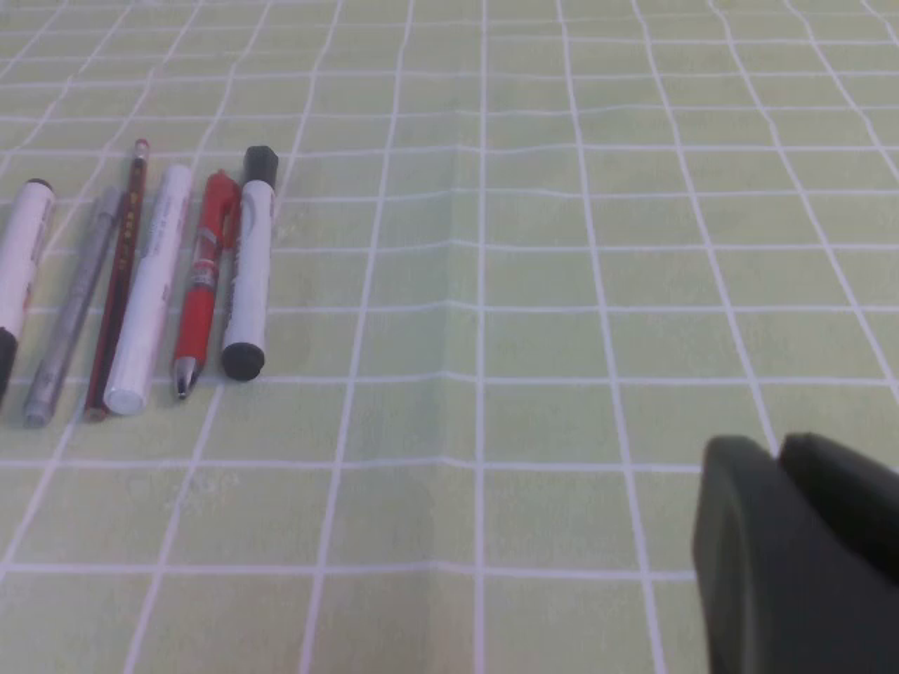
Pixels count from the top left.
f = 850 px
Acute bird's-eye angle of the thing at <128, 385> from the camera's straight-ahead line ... 3°
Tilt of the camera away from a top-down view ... 47°
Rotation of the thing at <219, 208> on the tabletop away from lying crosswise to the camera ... 87°
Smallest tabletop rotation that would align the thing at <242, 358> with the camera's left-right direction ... 84°
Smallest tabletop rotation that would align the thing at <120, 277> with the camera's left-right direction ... 80°
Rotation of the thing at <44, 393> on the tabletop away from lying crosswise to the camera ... 84°
